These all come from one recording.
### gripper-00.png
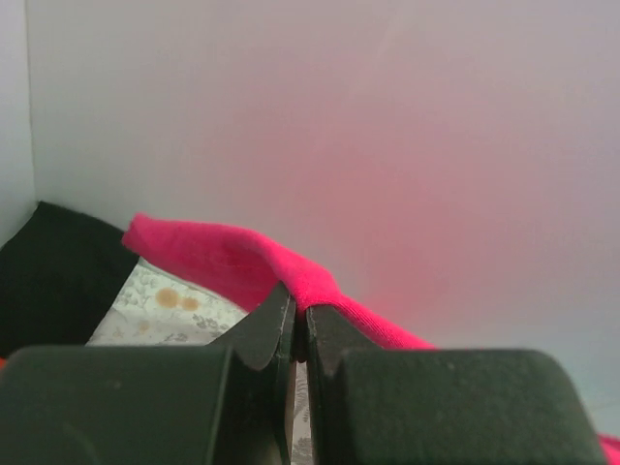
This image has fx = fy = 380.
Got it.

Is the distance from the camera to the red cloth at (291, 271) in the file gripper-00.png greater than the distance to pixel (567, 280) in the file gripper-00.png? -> no
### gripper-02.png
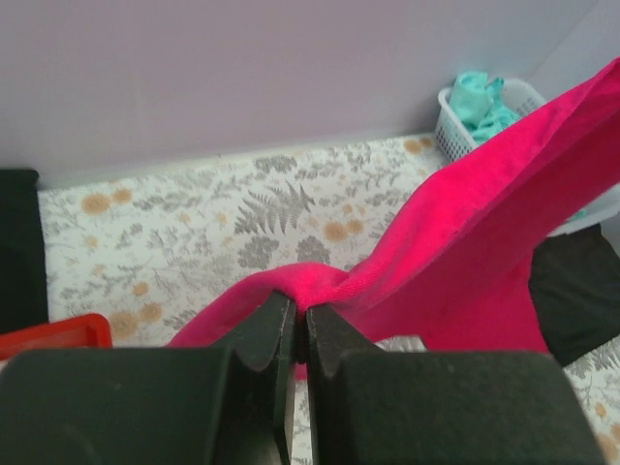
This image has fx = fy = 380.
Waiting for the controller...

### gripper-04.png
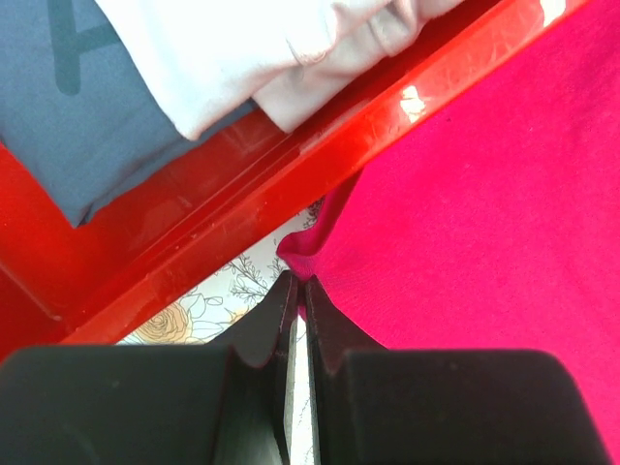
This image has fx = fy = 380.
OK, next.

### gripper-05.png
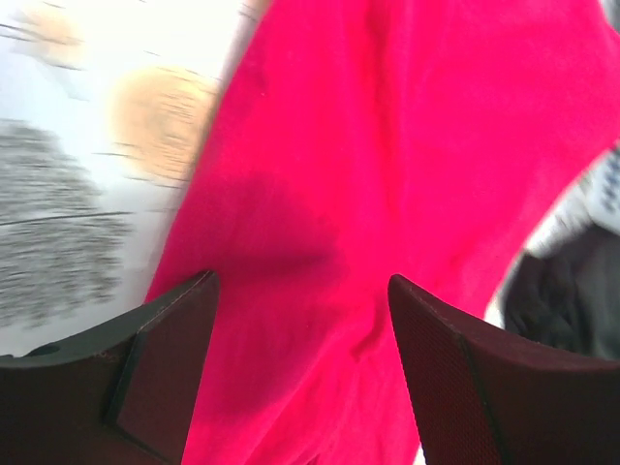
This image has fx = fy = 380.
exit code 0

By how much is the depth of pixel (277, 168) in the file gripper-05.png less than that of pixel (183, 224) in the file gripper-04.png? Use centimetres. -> 5.1
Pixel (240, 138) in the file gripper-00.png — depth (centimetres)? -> 52.0
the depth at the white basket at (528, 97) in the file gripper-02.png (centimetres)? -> 82.3
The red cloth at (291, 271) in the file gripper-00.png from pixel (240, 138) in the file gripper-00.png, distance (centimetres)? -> 42.1
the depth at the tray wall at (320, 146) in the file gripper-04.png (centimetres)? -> 11.1
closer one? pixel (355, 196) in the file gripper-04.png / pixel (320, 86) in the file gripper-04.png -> pixel (320, 86) in the file gripper-04.png
